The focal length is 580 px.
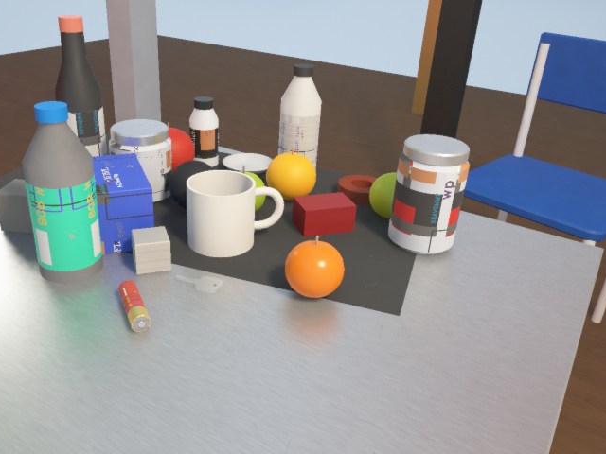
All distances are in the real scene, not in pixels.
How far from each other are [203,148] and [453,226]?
1.338 feet

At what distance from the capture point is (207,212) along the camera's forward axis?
2.097 feet

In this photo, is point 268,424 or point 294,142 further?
point 294,142

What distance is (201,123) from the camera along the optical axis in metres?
0.88

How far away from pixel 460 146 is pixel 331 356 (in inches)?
11.85

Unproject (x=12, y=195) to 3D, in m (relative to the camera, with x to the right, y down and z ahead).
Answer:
(-0.341, -0.037, 0.661)

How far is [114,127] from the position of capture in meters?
0.75

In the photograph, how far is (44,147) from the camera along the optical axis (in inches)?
21.19

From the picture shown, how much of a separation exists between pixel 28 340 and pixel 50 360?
3.9 centimetres

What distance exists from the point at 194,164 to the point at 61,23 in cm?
24.2

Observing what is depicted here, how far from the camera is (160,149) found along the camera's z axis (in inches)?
29.48

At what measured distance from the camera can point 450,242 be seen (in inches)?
27.79

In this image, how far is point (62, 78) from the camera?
0.73 metres

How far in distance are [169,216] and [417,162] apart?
1.057 feet

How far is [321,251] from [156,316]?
0.572ft

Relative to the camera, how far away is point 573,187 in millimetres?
1736

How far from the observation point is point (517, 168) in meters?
1.85

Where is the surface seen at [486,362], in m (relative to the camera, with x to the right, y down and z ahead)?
(0.165, 0.122, 0.532)

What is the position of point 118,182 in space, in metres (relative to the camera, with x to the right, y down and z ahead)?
(-0.209, -0.051, 0.647)
